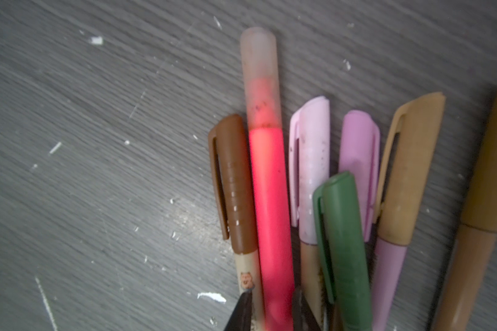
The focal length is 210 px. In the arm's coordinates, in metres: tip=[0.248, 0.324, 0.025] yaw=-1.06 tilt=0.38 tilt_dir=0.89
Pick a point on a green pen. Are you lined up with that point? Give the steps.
Green pen: pixel (336, 206)
Spot straight below the gripper: (271, 301)
Gap right in the image ≈ 0.025 m
Gap up in the image ≈ 0.045 m
Image right, in the arm's axes = (cos(yaw), sin(yaw)) = (cos(-1.06), sin(-1.06)) = (0.489, -0.872)
Image up, in the arm's axes = (-sin(yaw), cos(yaw)) = (0.872, 0.489)
Move = gap right × image right + gap up × image up = 0.025 × (0.489, -0.872) + 0.045 × (0.872, 0.489) = (0.051, 0.000) m
Goal = tip + move = (0.248, 0.324) + (0.051, 0.000) = (0.299, 0.324) m
Distance to move = √(0.051² + 0.000²) = 0.051 m
Lined up (within 0.02 m)? 0.051 ≥ 0.02, so no
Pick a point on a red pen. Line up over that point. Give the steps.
Red pen: pixel (259, 41)
Spot straight below the gripper: (271, 301)
Gap right in the image ≈ -0.005 m
Gap up in the image ≈ 0.106 m
Image right, in the arm's axes = (cos(yaw), sin(yaw)) = (cos(-1.06), sin(-1.06)) = (0.489, -0.872)
Image up, in the arm's axes = (-sin(yaw), cos(yaw)) = (0.872, 0.489)
Move = gap right × image right + gap up × image up = -0.005 × (0.489, -0.872) + 0.106 × (0.872, 0.489) = (0.090, 0.056) m
Goal = tip + move = (0.248, 0.324) + (0.090, 0.056) = (0.338, 0.380) m
Distance to move = √(0.090² + 0.056²) = 0.106 m
Already lined up (within 0.02 m)? 0.106 ≥ 0.02, so no
